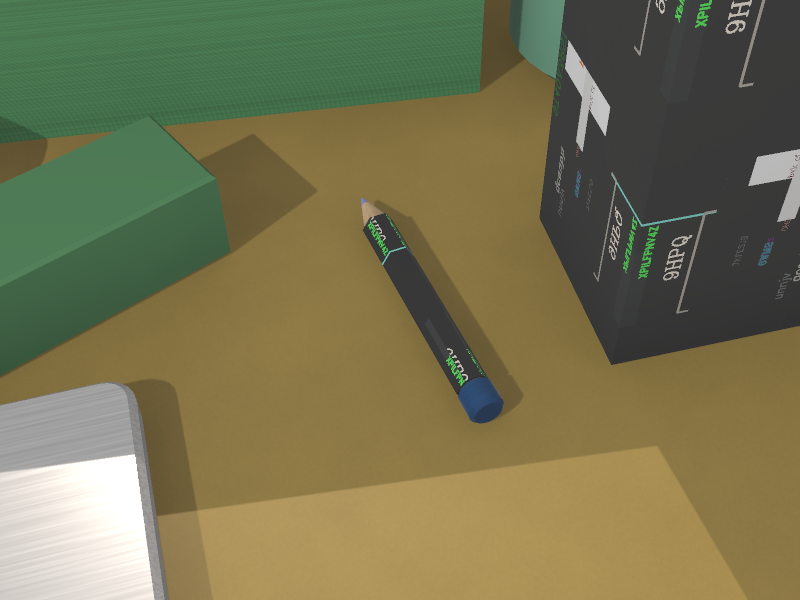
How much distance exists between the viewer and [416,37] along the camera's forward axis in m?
0.360

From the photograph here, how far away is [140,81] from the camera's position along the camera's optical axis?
1.169 feet

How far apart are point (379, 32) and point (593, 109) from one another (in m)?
0.110

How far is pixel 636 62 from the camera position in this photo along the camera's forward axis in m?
0.241

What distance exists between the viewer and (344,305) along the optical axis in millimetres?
313

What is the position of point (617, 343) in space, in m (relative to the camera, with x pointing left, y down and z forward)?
(-0.060, 0.012, 0.289)

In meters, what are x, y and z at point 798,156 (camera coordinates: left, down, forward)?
(-0.095, -0.034, 0.251)

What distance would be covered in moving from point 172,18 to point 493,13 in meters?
0.135

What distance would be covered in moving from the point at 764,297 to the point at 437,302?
0.296ft

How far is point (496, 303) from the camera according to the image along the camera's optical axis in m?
0.313

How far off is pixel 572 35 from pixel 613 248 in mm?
57

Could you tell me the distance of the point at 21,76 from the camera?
348 mm

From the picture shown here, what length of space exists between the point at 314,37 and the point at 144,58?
0.186 feet

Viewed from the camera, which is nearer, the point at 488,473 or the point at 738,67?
the point at 738,67

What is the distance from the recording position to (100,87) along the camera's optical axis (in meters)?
0.355

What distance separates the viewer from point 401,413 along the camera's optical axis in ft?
0.941

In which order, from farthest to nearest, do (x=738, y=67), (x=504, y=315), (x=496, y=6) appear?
(x=496, y=6), (x=504, y=315), (x=738, y=67)

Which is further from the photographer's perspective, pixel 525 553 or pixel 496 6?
pixel 496 6

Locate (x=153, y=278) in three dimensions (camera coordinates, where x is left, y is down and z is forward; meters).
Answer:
(0.073, -0.006, 0.312)

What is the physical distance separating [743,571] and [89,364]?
0.183 meters

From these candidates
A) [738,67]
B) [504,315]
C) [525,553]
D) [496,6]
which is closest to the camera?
[738,67]

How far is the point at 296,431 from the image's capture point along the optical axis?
0.929 ft
